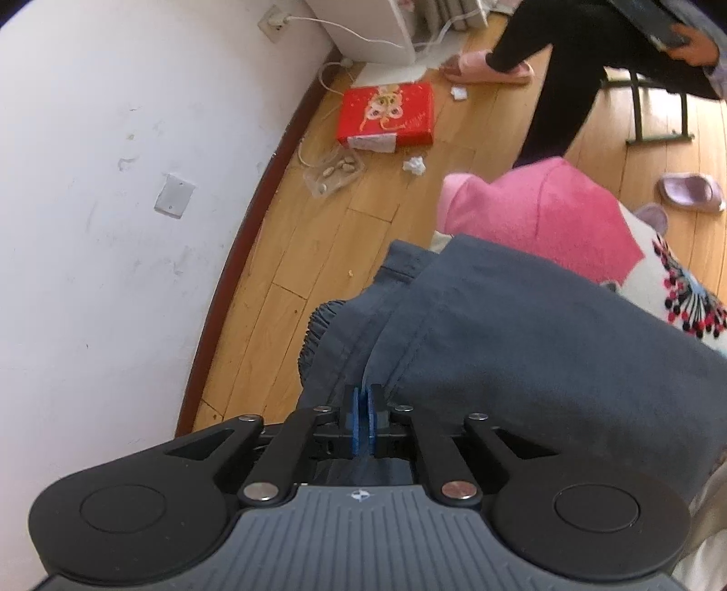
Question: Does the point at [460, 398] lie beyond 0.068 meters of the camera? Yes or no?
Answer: yes

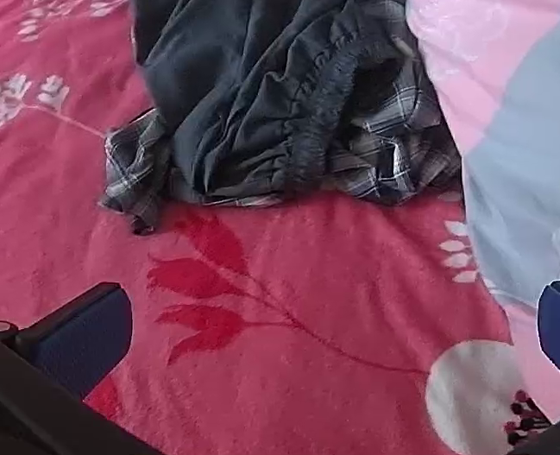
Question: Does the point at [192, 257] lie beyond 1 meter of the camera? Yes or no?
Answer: no

